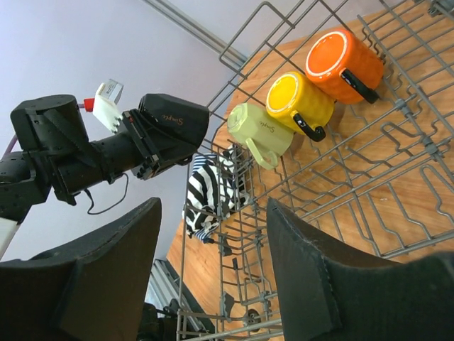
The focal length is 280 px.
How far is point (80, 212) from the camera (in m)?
0.787
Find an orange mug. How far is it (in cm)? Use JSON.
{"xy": [342, 67], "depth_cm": 38.4}
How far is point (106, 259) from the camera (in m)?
0.081
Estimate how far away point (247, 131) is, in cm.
49.4
